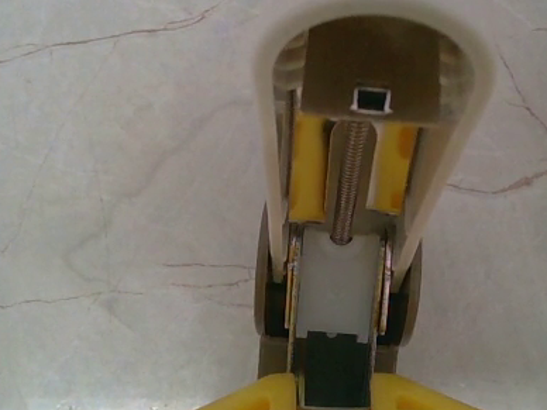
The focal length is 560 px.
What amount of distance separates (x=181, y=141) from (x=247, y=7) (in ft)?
0.099

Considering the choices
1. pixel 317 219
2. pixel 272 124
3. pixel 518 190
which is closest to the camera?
pixel 272 124

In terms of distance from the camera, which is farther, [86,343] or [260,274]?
[86,343]

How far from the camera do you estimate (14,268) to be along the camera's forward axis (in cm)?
12.1

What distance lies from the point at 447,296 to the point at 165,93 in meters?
0.072

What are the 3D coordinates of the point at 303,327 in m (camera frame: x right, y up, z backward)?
(0.005, -0.021, -0.095)

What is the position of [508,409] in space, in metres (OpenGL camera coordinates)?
(0.050, -0.044, -0.114)

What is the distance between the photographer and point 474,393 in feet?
0.376

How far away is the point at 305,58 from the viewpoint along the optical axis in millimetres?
54

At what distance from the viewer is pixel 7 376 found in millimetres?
124

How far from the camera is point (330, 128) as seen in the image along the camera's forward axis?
0.073 m

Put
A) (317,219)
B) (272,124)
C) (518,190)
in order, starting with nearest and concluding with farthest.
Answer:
(272,124) → (317,219) → (518,190)

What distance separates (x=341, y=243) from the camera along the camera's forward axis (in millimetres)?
91

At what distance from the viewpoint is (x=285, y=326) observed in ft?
0.313

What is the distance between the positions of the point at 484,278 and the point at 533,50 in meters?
0.048

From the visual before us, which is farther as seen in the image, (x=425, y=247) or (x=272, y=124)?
(x=425, y=247)

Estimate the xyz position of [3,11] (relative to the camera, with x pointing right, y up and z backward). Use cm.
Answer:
(-5.4, 3.9, -11.6)

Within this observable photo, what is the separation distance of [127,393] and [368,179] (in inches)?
3.02

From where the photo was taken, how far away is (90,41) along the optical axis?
0.115m

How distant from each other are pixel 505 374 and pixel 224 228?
0.067m

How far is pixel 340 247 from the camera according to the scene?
92 millimetres

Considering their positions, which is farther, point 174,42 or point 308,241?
point 174,42
